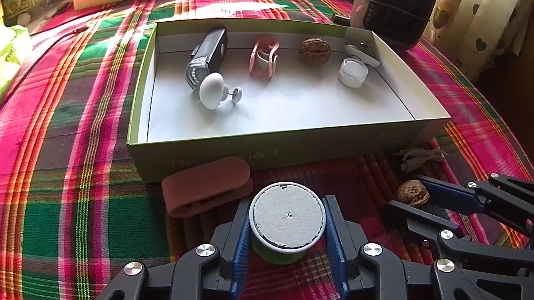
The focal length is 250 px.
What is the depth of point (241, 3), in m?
0.33
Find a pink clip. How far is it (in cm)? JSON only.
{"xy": [263, 54], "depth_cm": 21.4}
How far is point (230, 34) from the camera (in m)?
0.22
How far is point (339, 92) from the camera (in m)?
0.22
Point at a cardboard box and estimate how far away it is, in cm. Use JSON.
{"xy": [299, 117], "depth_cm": 18.9}
